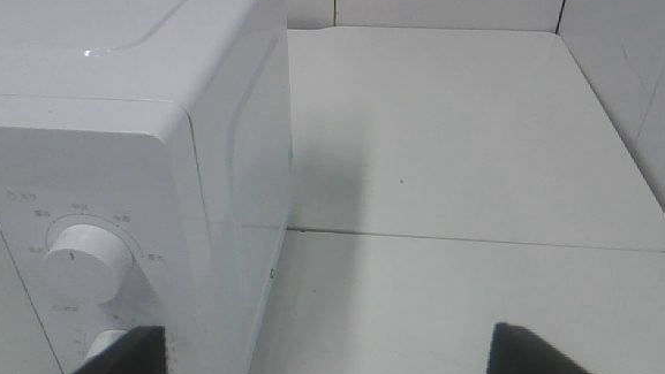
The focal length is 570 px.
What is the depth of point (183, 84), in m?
0.28
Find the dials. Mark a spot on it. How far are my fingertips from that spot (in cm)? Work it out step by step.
Where the fingertips would meet: pixel (325, 368), depth ≈ 12.0 cm
Dials: pixel (89, 261), depth ≈ 26.6 cm
Forward = object depth − fingertip depth = 26.6 − 12.0 = 14.6 cm
Right of the fingertips ≈ -10.8 cm
Down from the fingertips ≈ -1.2 cm
Straight-line distance = √(forward² + right² + down²) = √(14.6² + (-10.8)² + (-1.2)²) = 18.2 cm
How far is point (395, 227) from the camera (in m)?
0.59
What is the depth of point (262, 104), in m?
0.42
